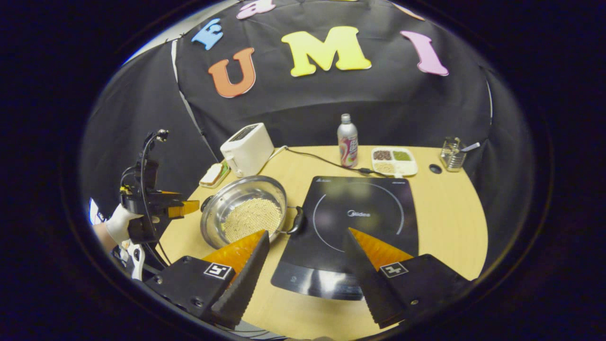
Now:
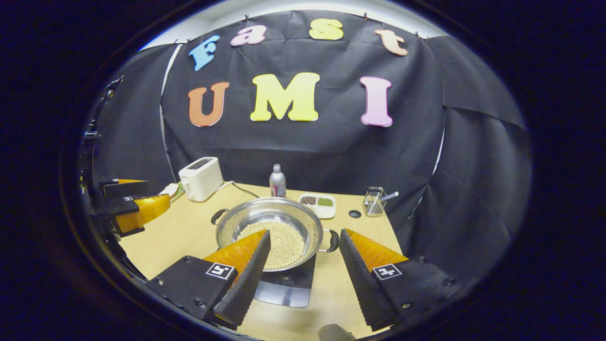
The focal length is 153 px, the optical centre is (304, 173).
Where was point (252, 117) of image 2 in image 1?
[293, 73]
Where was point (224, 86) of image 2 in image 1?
[249, 52]
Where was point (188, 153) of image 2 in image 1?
[225, 128]
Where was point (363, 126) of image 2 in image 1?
[422, 74]
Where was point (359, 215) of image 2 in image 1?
[439, 170]
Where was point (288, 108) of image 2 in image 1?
[333, 59]
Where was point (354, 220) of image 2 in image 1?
[436, 176]
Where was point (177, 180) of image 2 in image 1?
[219, 159]
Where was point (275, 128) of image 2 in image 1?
[324, 80]
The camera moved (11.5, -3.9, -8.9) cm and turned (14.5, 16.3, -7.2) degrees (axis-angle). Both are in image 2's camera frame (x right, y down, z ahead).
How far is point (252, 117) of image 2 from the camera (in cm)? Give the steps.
Match in image 1: (293, 73)
Lens distortion: too large to triangulate
Estimated depth ~ 71.8 cm
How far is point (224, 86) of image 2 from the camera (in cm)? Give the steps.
Match in image 1: (249, 52)
Lens distortion: too large to triangulate
Estimated depth ~ 65.6 cm
